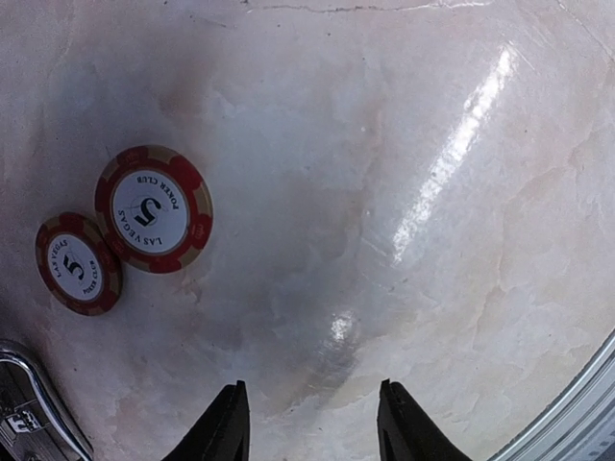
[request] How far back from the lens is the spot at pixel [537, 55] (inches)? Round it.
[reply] around 3 inches
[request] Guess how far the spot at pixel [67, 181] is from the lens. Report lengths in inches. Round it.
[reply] around 4 inches
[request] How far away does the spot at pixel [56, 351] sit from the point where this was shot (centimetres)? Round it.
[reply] around 12 centimetres
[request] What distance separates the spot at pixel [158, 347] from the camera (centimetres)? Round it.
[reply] around 11 centimetres
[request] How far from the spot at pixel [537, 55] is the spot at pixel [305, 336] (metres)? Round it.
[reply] around 0.12 metres
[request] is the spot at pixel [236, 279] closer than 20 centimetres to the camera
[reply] yes
